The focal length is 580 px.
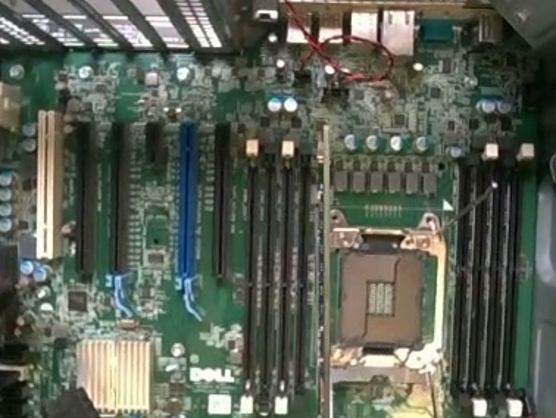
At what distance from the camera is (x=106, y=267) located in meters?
0.350

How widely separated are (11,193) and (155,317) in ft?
0.368

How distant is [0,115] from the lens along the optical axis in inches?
12.86

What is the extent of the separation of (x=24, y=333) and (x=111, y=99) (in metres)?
0.151

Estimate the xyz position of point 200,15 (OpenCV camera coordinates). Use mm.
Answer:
(-37, -92, 276)

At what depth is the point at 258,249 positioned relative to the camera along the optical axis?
0.346 m

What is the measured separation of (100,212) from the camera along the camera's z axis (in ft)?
1.144

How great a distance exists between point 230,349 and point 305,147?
129 mm

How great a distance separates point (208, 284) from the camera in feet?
1.143

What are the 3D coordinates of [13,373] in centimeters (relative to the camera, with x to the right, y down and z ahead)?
(-15.6, 9.7, 33.9)

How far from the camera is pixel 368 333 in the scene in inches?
13.58

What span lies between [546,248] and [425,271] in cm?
7.1

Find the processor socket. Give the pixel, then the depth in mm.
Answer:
[381,293], 345 mm

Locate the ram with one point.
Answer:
(325, 256)

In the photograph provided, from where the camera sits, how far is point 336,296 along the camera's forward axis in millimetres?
346

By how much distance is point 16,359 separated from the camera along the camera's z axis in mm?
344
